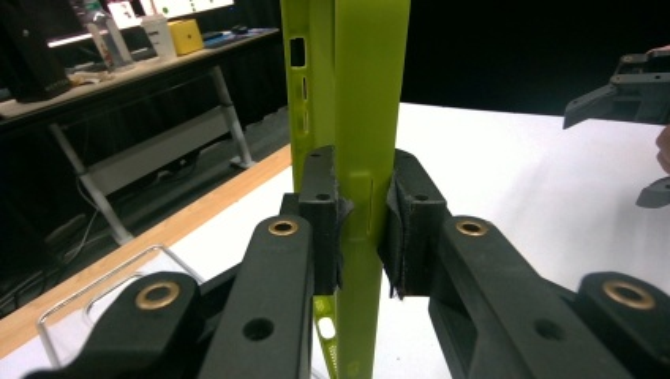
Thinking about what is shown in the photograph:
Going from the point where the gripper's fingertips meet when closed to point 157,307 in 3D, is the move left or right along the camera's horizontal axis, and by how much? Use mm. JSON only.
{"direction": "left", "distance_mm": 40}

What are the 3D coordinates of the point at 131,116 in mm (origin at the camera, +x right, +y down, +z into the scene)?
(-1006, -366, 1687)

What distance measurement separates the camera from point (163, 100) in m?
1.77

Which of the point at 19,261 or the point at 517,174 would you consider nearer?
the point at 517,174

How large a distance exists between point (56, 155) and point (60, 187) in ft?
0.51

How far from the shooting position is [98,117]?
1.57m

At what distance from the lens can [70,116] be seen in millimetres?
910

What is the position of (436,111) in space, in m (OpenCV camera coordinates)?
(0.192, -0.148, 0.645)

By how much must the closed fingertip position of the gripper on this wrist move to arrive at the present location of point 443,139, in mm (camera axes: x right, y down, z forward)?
(162, -82, 432)

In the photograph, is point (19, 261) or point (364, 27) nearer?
point (364, 27)

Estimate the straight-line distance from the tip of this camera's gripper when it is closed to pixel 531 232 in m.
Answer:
0.30

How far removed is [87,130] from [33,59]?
0.67 m

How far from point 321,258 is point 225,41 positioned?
4.812 feet

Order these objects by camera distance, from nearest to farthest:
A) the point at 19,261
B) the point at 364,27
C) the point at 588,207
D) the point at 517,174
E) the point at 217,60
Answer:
the point at 364,27 < the point at 588,207 < the point at 517,174 < the point at 217,60 < the point at 19,261

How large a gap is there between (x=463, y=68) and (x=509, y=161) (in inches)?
22.01

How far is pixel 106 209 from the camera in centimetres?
148.9

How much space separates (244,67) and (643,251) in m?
2.35

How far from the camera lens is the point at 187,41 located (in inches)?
49.69

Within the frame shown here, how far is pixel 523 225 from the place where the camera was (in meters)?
0.36

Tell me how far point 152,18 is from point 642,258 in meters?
1.42

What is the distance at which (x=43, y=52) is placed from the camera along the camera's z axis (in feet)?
3.18

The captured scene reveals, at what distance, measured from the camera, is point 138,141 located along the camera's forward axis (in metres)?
1.73

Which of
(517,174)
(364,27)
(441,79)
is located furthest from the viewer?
(441,79)

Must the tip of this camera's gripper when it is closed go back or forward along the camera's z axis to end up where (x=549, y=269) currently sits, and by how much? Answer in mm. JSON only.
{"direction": "forward", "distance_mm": 194}

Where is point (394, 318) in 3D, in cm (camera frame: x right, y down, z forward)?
(5.0, 10.8, 28.9)

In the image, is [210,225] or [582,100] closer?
[582,100]

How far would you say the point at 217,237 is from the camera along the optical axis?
0.42m
